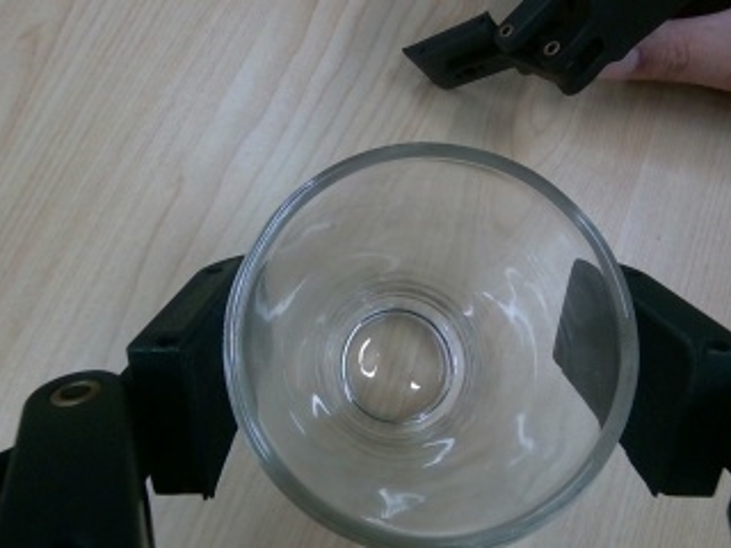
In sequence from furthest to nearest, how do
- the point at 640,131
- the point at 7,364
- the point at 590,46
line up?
1. the point at 640,131
2. the point at 7,364
3. the point at 590,46

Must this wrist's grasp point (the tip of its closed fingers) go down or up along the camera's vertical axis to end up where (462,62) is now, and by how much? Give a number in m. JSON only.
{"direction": "up", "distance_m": 0.089}

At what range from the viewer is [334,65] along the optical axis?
21.8 centimetres

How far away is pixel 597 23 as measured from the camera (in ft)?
0.505

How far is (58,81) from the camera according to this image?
215 mm

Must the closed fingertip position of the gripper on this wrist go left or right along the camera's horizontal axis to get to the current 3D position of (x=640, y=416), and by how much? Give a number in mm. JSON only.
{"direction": "right", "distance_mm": 36}

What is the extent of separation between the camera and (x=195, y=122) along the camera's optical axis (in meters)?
0.212

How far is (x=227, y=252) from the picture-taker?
0.651 feet

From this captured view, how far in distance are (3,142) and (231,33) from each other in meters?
0.107

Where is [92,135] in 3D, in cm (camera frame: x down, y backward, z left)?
(-5.8, -20.9, 11.5)

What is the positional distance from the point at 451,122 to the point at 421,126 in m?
0.013

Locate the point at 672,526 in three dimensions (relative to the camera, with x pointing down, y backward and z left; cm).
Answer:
(9.1, -17.7, -11.1)

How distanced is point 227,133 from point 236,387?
0.533ft

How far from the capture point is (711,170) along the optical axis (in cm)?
20.8

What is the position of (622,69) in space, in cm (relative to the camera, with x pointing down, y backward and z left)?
(-7.7, -18.3, -9.6)

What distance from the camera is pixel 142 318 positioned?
0.630 ft

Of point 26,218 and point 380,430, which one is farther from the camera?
point 26,218

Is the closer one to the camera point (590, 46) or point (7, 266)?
point (590, 46)

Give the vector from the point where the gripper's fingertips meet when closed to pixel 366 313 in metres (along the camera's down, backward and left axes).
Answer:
(0.006, -0.061, 0.010)

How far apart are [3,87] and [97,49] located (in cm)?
4.3

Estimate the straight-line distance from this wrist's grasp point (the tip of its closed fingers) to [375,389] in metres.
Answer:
0.075

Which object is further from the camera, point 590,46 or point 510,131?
point 510,131

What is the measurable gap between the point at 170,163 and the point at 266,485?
13.4 cm

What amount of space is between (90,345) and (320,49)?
0.157m

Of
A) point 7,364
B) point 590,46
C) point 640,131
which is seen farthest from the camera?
point 640,131

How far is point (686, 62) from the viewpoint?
0.177m

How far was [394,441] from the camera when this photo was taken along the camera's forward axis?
0.172 m
